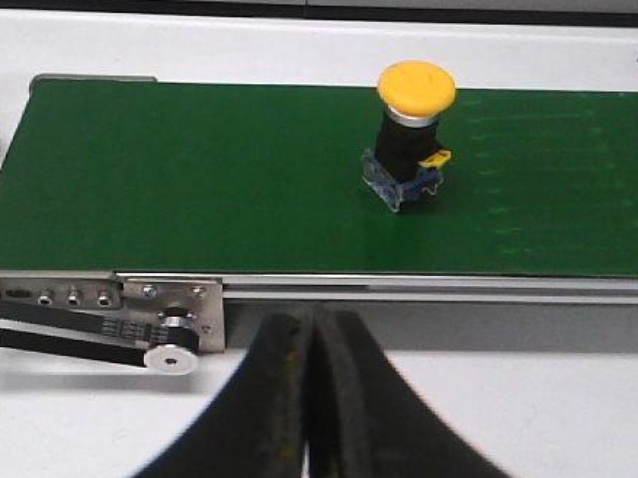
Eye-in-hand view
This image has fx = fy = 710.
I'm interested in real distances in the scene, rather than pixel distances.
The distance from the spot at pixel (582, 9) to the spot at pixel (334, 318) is 23 inches.
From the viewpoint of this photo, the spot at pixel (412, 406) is 3 inches away.
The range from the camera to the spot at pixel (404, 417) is 3 inches.
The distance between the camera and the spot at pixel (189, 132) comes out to 16 inches.
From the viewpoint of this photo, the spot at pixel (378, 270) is 14 inches away.
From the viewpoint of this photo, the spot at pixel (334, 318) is 4 inches away.
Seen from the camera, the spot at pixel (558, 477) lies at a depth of 15 inches.
